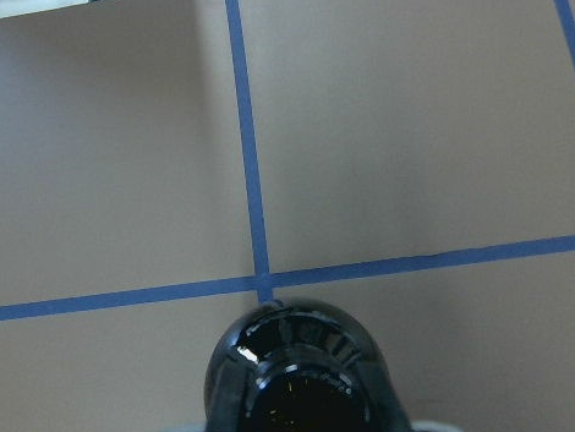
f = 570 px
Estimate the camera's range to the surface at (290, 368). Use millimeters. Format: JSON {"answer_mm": 141}
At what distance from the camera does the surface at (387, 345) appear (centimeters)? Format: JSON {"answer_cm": 37}
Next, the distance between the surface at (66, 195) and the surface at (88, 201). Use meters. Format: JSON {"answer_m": 0.02}
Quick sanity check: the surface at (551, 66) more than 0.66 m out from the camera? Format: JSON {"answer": false}
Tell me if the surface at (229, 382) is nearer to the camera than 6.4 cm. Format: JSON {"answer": false}
